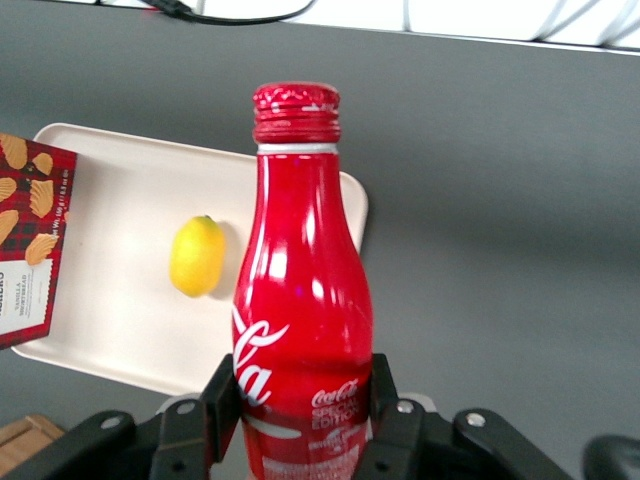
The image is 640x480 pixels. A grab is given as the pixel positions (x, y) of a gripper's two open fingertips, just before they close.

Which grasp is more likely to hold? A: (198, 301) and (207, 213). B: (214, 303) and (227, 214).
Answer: A

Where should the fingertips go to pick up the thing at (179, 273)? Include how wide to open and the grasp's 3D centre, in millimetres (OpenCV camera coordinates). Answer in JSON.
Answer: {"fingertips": [[165, 252], [239, 262]], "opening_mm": 79, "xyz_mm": [-124, 17, 391]}

